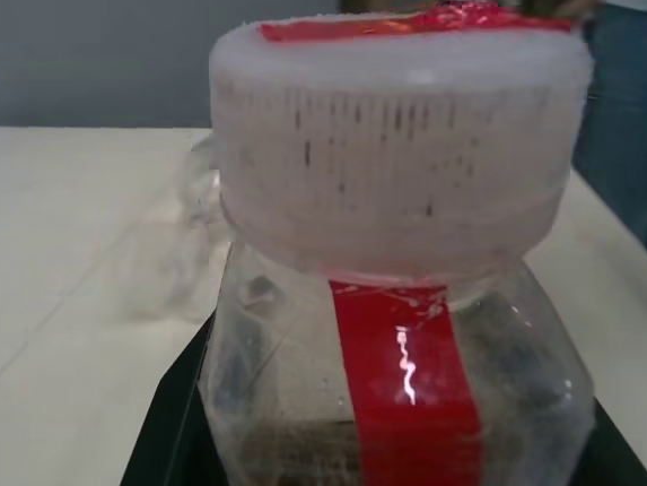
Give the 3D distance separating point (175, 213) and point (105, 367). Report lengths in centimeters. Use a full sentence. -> Point (105, 367) lies at a distance from point (175, 213) of about 15.3 cm.
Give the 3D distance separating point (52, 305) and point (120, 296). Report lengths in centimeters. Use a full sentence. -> Point (120, 296) lies at a distance from point (52, 305) of about 4.3 cm.
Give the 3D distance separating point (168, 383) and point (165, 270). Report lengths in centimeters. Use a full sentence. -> Point (165, 270) lies at a distance from point (168, 383) of about 24.3 cm.
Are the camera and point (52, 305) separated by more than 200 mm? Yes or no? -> Yes
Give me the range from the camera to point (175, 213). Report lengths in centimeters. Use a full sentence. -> Point (175, 213) lies at roughly 35.7 cm from the camera.
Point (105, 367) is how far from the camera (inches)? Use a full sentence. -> Seen from the camera, point (105, 367) lies at a depth of 9.2 in.
